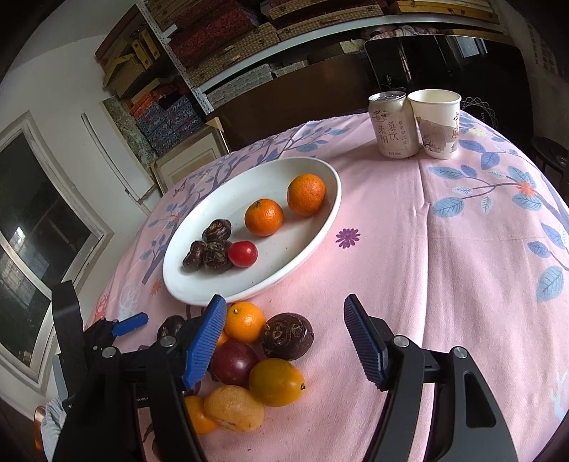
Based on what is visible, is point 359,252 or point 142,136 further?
point 142,136

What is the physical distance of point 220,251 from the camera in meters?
0.240

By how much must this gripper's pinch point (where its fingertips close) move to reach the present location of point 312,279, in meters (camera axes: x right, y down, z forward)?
(0.023, -0.002, 0.073)

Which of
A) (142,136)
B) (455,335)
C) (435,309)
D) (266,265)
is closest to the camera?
(455,335)

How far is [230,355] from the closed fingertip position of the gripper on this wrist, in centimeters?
6.5

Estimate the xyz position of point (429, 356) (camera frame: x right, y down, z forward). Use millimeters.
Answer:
(58, 46, 66)

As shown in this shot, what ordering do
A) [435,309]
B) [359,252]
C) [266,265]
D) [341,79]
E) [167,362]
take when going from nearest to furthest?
[167,362], [435,309], [359,252], [266,265], [341,79]

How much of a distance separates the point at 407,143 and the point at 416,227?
140 mm

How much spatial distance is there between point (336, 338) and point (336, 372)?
2.8cm

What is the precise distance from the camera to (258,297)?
0.214 meters

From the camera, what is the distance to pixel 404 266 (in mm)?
165

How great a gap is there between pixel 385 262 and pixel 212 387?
19.4 cm

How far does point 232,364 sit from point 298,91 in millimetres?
1135

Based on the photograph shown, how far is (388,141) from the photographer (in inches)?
10.00

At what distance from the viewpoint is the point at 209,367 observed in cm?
17.8

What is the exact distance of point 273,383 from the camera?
12.0 cm

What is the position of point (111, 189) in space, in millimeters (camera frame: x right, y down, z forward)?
(-1148, -349, 1078)

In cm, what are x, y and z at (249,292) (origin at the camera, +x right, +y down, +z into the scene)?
(-3.0, 4.1, 17.4)

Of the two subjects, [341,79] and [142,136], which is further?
[142,136]

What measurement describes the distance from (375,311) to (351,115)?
463mm

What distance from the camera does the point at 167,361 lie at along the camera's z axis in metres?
0.061

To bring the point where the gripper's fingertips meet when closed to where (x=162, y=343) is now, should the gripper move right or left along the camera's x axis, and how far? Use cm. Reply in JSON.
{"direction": "left", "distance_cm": 5.0}

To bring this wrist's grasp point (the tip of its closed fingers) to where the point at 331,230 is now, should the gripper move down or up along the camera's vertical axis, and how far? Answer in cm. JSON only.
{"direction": "up", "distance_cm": 4.9}

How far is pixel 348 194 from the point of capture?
0.261 meters

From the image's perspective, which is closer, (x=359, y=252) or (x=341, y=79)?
(x=359, y=252)

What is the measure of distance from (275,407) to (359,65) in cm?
117.5

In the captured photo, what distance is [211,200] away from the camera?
0.361m
